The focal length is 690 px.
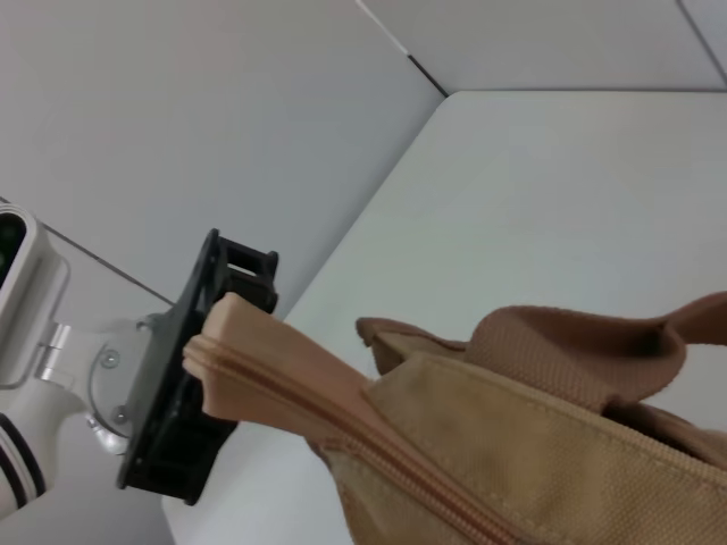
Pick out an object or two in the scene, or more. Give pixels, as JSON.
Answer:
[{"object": "zipper", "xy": [376, 461]}]

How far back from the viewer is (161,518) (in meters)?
0.82

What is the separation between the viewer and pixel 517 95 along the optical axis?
0.73 m

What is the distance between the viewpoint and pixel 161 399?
279 mm

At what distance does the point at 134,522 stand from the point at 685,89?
0.73m

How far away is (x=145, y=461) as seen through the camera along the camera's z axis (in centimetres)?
28.4

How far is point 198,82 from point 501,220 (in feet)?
1.21

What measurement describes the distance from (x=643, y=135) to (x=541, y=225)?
10.6 centimetres

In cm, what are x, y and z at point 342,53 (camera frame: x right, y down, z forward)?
(-3.4, -26.1, 81.7)

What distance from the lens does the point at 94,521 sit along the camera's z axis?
78.6 centimetres

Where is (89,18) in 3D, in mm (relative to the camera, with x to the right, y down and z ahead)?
(-279, -253, 688)

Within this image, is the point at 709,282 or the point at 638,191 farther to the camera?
the point at 638,191

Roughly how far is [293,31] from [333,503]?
51.6 centimetres

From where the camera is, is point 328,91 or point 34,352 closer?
point 34,352

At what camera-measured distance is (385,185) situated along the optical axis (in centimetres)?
82.2

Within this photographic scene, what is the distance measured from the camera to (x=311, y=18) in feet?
2.60

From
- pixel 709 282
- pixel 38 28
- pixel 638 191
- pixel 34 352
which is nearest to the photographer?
pixel 34 352

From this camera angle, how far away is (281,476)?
0.64m
